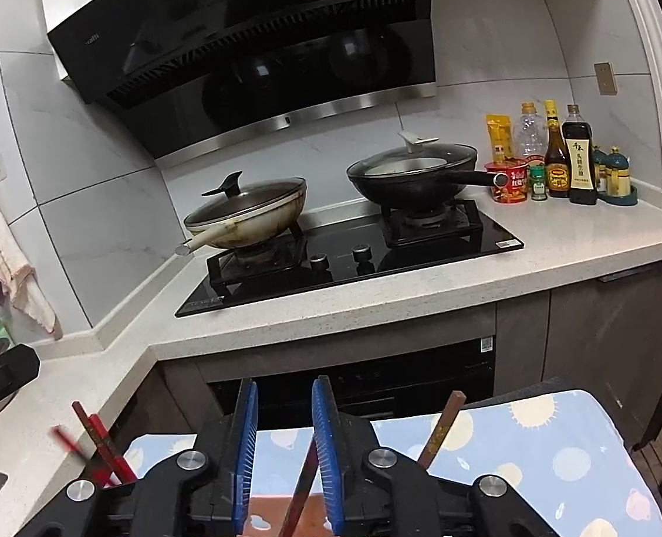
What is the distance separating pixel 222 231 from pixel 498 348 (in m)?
0.596

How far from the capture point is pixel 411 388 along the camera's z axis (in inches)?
27.10

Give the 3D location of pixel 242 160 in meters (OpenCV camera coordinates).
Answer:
(-0.271, -0.348, 1.099)

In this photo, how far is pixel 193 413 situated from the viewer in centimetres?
73.8

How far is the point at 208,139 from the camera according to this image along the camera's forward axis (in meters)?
1.006

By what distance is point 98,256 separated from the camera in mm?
739

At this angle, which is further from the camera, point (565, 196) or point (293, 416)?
point (565, 196)

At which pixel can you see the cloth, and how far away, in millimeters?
(569, 465), 293 millimeters

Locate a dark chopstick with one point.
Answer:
(296, 511)

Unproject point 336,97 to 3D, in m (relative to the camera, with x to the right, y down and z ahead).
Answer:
(0.028, -0.484, 0.953)

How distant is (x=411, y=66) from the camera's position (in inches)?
34.53

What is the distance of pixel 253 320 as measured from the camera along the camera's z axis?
653 millimetres

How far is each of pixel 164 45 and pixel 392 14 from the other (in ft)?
1.792

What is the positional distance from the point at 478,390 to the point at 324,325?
36.2 centimetres

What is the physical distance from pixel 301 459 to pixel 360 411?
0.353 m

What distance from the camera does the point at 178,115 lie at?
91.8 cm

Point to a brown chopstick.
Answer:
(442, 424)

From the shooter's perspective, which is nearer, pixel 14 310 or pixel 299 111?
pixel 14 310

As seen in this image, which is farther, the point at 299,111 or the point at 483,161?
the point at 483,161

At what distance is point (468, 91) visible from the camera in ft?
3.245
